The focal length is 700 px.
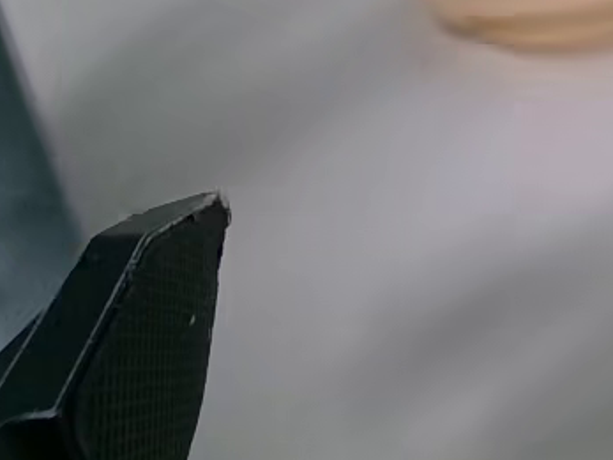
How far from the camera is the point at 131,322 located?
0.236 ft

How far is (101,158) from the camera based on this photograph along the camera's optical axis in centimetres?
30.6

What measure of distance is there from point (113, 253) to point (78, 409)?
0.019 m

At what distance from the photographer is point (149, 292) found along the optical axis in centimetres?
7.6

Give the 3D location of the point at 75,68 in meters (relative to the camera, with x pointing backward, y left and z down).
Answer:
(-0.358, 0.115, -0.081)

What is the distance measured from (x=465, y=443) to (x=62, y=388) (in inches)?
5.38

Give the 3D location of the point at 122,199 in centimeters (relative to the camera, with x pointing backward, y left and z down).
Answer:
(-28.5, 7.2, -1.3)

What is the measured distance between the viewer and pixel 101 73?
34.8cm

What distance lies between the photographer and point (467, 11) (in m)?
0.275

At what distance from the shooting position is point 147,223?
8.5cm

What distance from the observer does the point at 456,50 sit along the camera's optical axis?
0.268 m

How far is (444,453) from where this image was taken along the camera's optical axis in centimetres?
17.8

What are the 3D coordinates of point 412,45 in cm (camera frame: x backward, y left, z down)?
(-27.9, -4.3, -7.6)

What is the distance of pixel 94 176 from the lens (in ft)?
0.985
